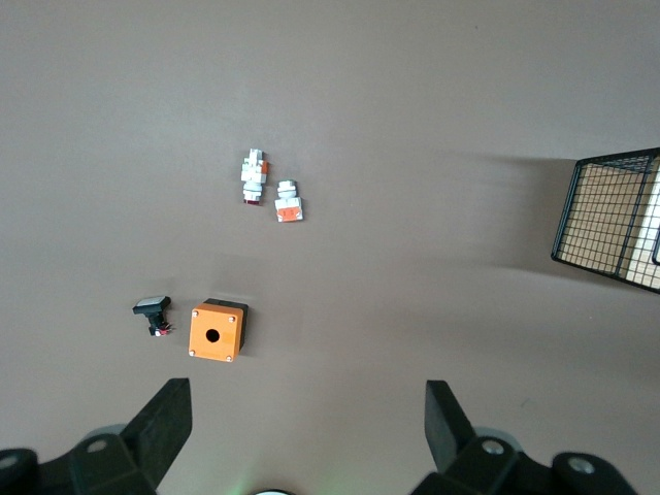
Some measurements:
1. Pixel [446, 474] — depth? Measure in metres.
0.089 metres
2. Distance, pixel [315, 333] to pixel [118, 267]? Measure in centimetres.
35.2 centimetres
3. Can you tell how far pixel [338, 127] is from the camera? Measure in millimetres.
620 millimetres
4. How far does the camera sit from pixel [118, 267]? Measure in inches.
26.5 inches
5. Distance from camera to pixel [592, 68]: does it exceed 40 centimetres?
yes
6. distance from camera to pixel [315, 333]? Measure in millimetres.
670 millimetres
